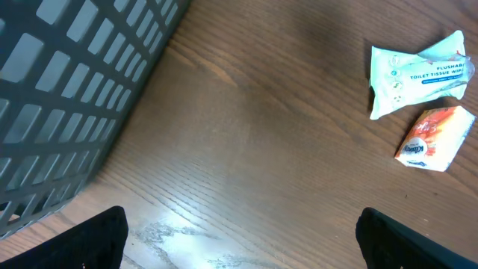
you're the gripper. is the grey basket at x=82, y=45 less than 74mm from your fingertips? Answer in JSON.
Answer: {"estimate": false}
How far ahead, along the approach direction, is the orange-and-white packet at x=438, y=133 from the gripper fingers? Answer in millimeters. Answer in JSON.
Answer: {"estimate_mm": 169}
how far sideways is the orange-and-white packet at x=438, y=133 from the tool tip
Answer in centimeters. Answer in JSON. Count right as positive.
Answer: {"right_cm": 21.9}
